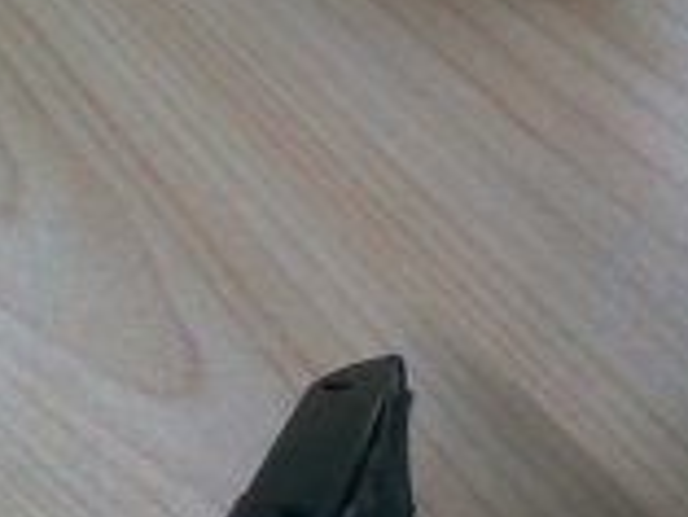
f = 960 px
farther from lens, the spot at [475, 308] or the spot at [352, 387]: the spot at [475, 308]
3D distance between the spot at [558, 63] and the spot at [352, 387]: 64 mm
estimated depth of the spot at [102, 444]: 134 mm
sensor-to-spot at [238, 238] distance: 137 mm
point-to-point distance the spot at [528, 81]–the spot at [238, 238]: 46 mm
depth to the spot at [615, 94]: 130 mm
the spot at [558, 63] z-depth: 133 mm
